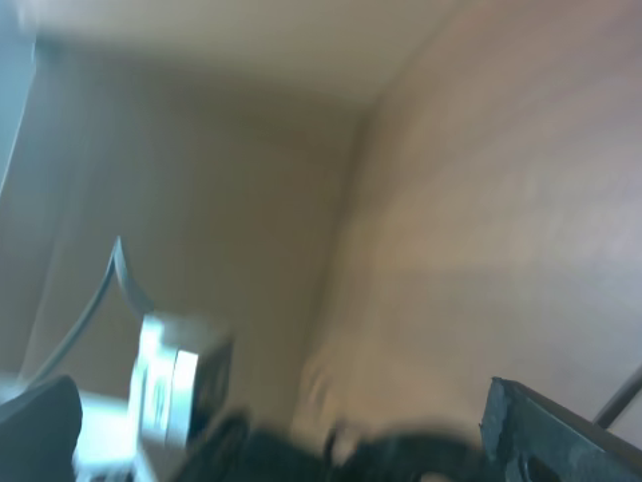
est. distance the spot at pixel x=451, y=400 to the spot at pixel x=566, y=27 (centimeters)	35.9
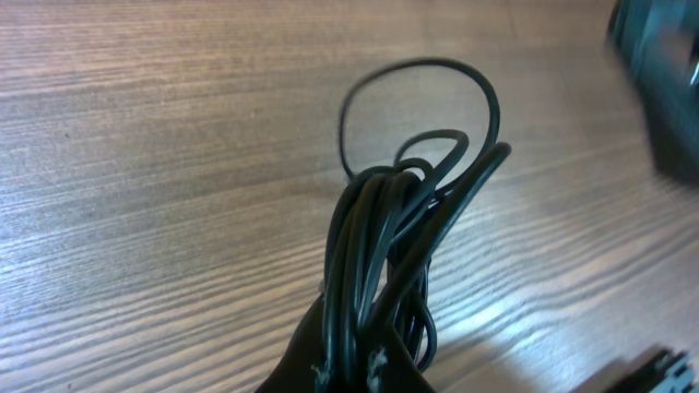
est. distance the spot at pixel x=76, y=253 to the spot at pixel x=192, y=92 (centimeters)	11.8
